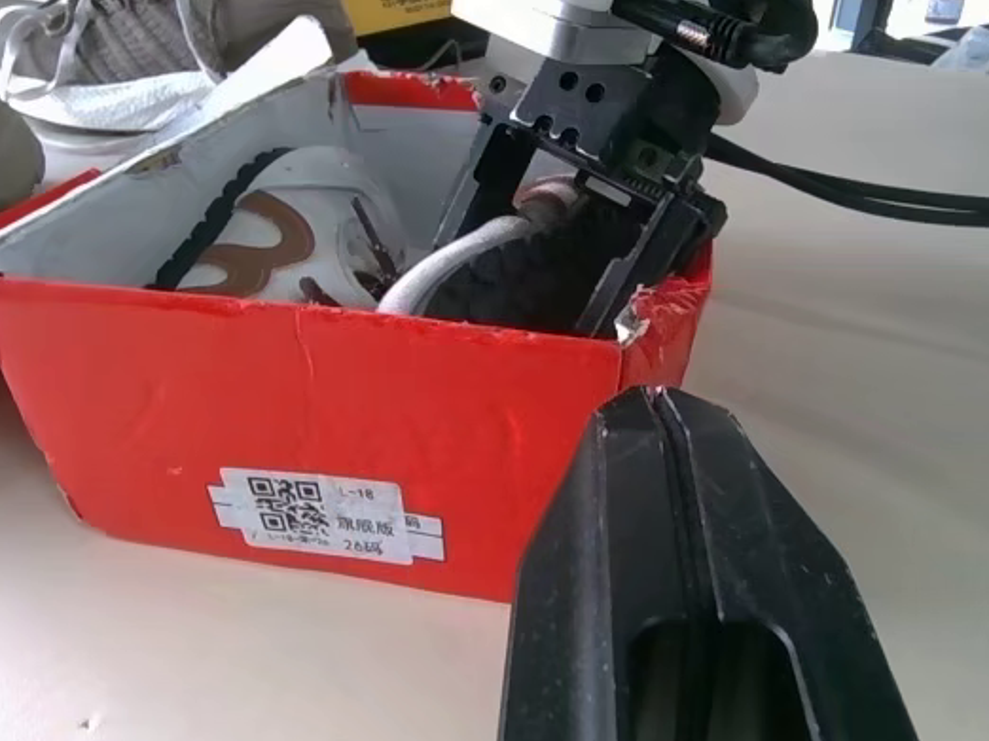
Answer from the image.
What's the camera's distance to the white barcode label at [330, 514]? Estimated at 17.8 cm.
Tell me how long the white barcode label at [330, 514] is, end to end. It's 5.8 cm long.
